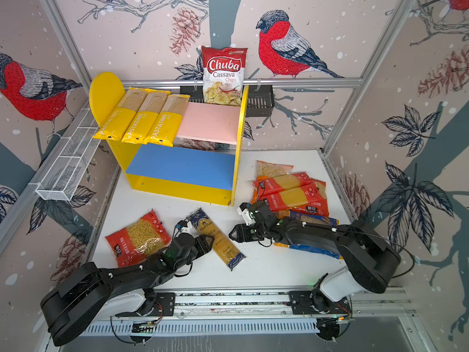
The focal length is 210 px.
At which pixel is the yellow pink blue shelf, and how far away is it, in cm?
(202, 163), 99.0 cm
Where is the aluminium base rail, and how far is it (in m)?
(186, 314), 0.733 m
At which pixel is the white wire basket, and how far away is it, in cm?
(59, 184), 70.6 cm
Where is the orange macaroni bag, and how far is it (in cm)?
(264, 170), 108.1 cm
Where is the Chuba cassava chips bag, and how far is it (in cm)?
(223, 68), 85.7 cm
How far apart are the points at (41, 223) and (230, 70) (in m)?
0.873
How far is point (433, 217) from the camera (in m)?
0.660
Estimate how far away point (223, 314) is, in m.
0.734
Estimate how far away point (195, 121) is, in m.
0.769
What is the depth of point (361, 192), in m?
0.977
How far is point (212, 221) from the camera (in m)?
0.951
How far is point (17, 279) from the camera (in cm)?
60.9
